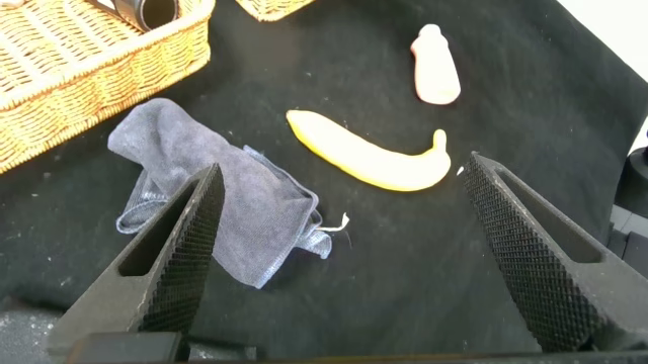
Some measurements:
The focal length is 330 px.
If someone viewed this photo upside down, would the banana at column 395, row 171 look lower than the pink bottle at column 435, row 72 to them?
no
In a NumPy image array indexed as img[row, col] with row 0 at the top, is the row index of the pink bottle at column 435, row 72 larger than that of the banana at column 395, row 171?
no
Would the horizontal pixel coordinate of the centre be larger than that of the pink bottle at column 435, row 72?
no
